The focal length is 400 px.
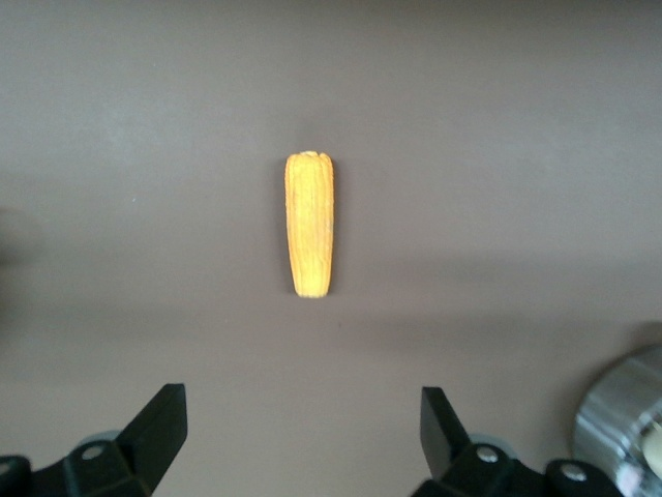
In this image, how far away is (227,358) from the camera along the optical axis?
1.584 ft

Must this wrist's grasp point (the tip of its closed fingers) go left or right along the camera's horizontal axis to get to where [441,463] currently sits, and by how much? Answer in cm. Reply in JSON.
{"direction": "right", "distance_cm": 4.3}

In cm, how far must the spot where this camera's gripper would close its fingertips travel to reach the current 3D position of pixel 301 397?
35.2

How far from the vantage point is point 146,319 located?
47.3cm

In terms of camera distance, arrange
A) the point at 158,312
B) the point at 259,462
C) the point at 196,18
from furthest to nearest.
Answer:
the point at 259,462
the point at 158,312
the point at 196,18

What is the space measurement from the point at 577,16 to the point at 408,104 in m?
0.205

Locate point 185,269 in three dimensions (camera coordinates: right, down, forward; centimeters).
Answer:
(-17.2, 2.3, 46.5)

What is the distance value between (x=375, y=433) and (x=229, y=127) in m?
0.408

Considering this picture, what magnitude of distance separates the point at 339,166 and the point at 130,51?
25.6 cm

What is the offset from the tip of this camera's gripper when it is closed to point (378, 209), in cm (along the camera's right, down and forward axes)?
(6.2, -10.6, 29.5)

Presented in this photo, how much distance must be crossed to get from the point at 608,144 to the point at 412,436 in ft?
1.375

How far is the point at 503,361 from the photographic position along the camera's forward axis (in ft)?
1.612

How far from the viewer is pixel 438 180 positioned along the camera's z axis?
45.5cm

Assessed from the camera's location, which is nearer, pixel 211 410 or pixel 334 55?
pixel 334 55

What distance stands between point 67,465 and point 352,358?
0.402 m

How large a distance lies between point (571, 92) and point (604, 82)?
38 mm

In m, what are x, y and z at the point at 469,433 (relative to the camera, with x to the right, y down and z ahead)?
(0.172, 0.233, 0.506)

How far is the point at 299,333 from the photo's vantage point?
0.480m

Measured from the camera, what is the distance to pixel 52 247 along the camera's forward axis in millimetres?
457

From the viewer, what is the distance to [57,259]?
45.9cm

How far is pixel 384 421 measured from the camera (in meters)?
0.501

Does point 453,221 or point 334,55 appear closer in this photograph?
point 334,55

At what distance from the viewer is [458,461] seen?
0.103 metres

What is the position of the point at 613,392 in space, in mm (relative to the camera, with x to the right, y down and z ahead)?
(331, 169, 468)

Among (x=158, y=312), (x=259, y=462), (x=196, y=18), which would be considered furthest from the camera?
(x=259, y=462)

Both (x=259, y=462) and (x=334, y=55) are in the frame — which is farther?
(x=259, y=462)

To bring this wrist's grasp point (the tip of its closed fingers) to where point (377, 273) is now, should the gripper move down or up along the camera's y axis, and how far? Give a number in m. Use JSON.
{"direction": "up", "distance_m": 0.032}
